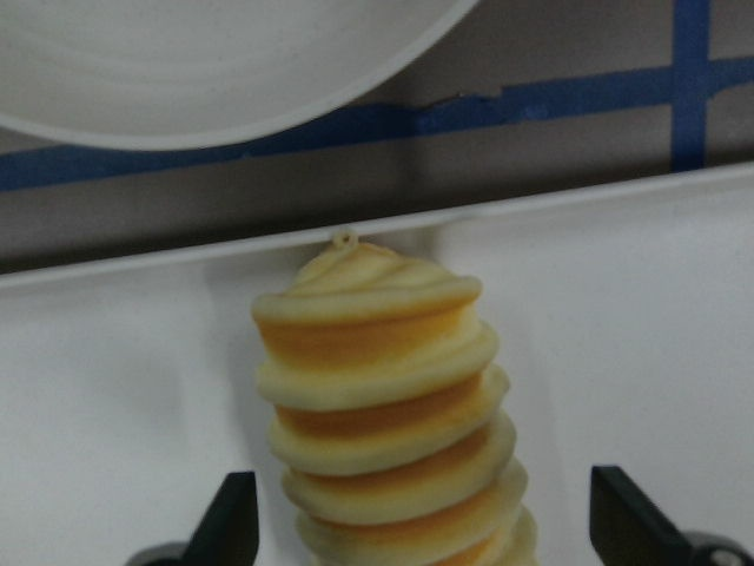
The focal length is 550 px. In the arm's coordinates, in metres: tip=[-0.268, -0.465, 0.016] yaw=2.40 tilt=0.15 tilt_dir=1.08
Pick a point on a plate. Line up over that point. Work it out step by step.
Plate: at (124, 73)
Spot straight below the gripper: (419, 480)
Gap right in the image ≈ -0.071 m
Gap up in the image ≈ 0.114 m
Image right, in the arm's axes = (cos(yaw), sin(yaw)) = (cos(2.40), sin(2.40)) = (-0.737, 0.675)
Image up, in the arm's axes = (-sin(yaw), cos(yaw)) = (-0.675, -0.737)
Move = gap right * image right + gap up * image up = -0.071 * (-0.737, 0.675) + 0.114 * (-0.675, -0.737) = (-0.025, -0.132) m
Target = tip + move = (-0.268, -0.465) + (-0.025, -0.132) = (-0.293, -0.597) m
Distance to move = sqrt((-0.025)^2 + (-0.132)^2) = 0.134 m
Already lined up (within 0.02 m)? 0.134 >= 0.02, so no
